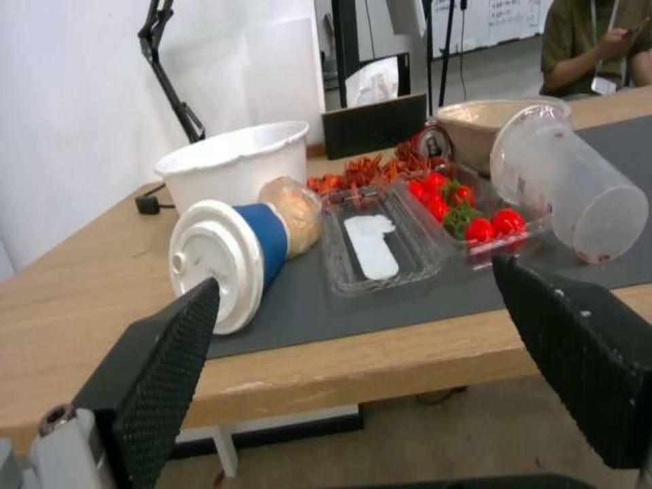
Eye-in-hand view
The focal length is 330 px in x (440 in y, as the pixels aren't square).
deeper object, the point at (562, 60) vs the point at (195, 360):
point at (562, 60)
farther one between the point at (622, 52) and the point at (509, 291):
point at (622, 52)
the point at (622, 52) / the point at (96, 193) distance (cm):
225
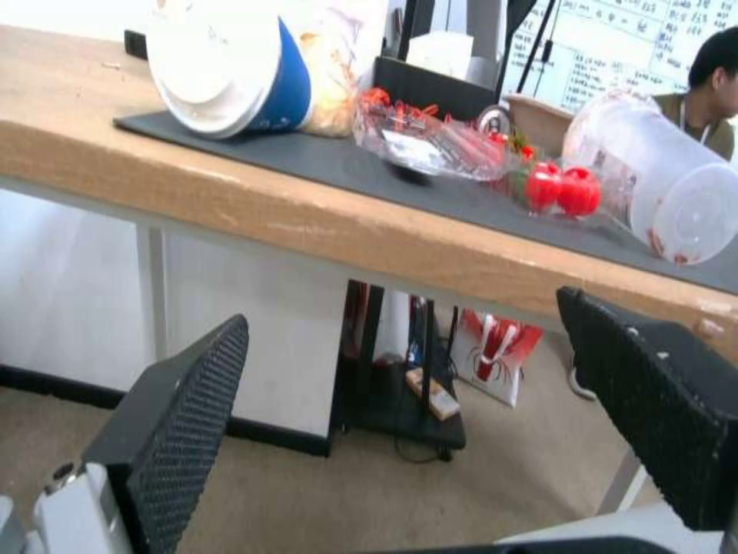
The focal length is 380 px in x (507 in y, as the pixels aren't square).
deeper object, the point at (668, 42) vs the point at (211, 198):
point at (668, 42)
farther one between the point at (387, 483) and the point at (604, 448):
point at (604, 448)
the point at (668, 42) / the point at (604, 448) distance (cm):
208
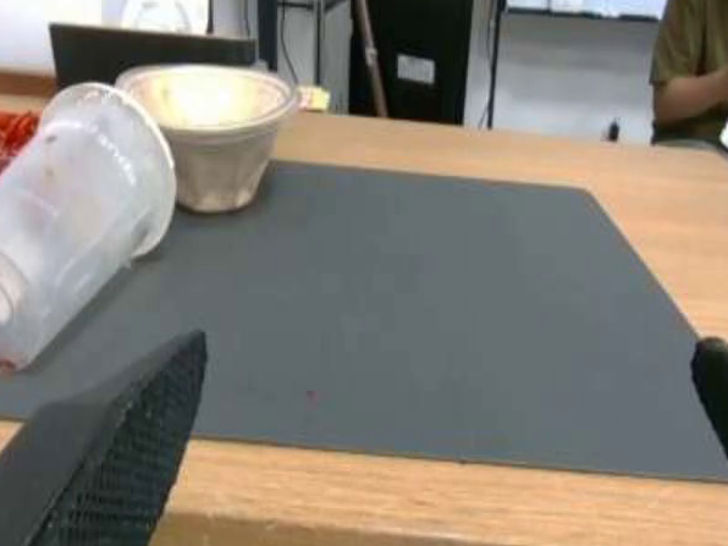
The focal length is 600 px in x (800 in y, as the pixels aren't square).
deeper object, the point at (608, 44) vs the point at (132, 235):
point at (608, 44)
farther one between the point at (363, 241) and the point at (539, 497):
point at (363, 241)
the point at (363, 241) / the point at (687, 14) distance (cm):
160
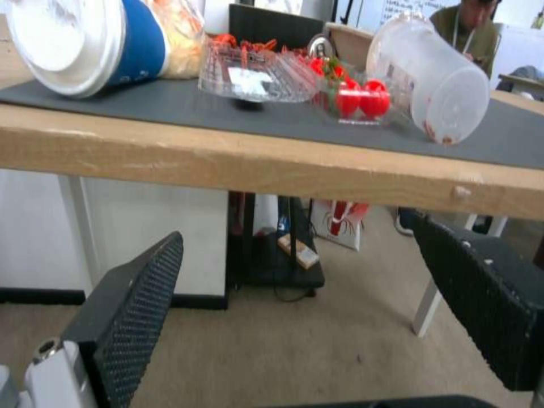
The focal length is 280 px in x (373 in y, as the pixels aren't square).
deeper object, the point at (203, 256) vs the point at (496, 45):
point at (496, 45)
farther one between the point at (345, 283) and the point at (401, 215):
point at (401, 215)
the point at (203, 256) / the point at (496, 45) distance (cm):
200
